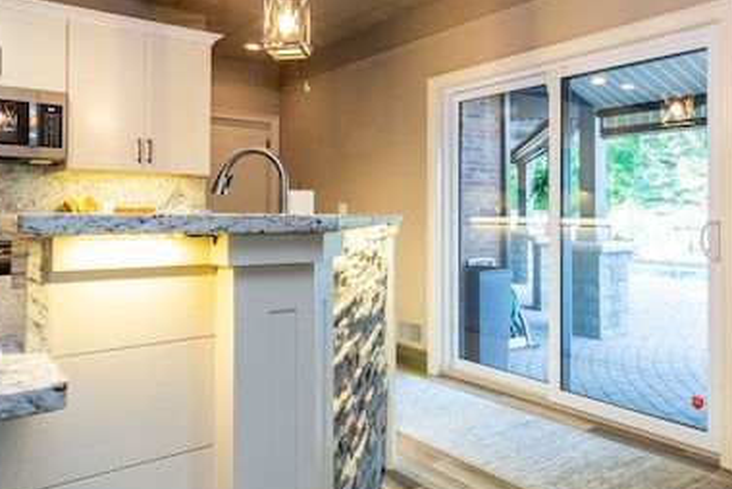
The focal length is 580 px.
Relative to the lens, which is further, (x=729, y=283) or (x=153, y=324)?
(x=729, y=283)

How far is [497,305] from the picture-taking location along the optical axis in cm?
404

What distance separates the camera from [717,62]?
108 inches

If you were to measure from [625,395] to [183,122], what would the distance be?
3371 mm

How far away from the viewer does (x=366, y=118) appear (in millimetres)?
4788

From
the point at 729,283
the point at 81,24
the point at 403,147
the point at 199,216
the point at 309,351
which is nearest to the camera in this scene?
the point at 199,216

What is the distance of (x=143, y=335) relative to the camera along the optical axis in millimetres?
1018

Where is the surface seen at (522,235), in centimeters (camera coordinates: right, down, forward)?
(101, -6, 381)

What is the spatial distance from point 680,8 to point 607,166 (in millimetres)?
870

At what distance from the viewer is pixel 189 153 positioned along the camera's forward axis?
421 cm

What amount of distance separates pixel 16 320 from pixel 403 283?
3486 mm

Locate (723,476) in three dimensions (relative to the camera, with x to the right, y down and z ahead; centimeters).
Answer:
(156, 101, 265)

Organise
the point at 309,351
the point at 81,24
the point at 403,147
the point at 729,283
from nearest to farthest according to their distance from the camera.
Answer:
the point at 309,351, the point at 729,283, the point at 81,24, the point at 403,147

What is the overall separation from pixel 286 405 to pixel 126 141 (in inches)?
131

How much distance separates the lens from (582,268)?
343cm

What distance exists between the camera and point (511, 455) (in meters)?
2.81

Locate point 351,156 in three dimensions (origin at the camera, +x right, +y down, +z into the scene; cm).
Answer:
(-13, -76, 495)

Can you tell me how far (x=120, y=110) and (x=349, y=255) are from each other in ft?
9.28

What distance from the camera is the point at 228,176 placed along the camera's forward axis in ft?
5.39

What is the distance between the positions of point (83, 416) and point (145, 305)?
205 millimetres

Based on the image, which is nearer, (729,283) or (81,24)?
(729,283)

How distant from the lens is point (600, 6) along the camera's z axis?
3.16 meters

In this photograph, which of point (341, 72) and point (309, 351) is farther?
point (341, 72)
